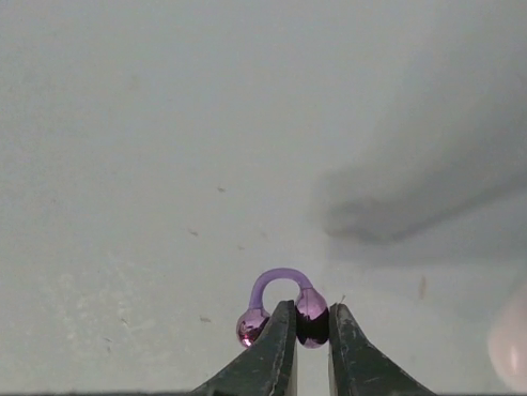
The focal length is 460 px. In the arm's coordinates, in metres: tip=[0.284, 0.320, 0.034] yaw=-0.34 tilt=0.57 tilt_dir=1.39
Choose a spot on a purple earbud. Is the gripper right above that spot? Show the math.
Purple earbud: pixel (311, 305)
Spot straight below the gripper: (321, 287)
Offset right in the image ≈ 0.000 m
Offset up in the image ≈ 0.006 m (as if seen from straight overhead; perspective puts the point's pixel below the landing spot)
Image right, in the arm's axes = (cos(yaw), sin(yaw)) = (cos(-0.34), sin(-0.34)) = (0.943, -0.333)
Image up, in the arm's axes = (-sin(yaw), cos(yaw)) = (0.333, 0.943)
Move = offset right * image right + offset up * image up = 0.000 * (0.943, -0.333) + 0.006 * (0.333, 0.943) = (0.002, 0.006) m
Goal = tip + move = (0.284, 0.320) + (0.002, 0.006) = (0.286, 0.326) m
Distance to move = sqrt(0.002^2 + 0.006^2) = 0.006 m
Lined up (within 0.02 m)? 0.006 < 0.02, so yes
